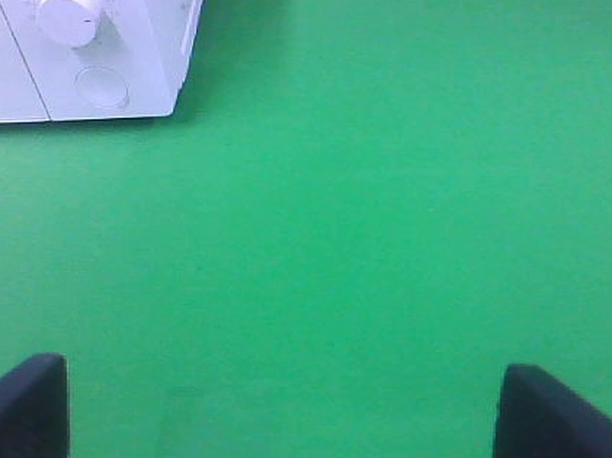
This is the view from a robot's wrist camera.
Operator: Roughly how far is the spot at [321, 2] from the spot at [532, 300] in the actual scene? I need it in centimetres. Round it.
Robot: 33 cm
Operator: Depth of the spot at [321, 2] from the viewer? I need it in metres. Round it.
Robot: 0.63 m
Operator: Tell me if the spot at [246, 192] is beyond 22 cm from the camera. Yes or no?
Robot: yes
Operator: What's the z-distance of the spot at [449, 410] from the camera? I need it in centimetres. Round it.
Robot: 39 cm
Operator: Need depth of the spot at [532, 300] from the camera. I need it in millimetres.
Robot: 425 mm
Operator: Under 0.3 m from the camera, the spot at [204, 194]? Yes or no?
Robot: no
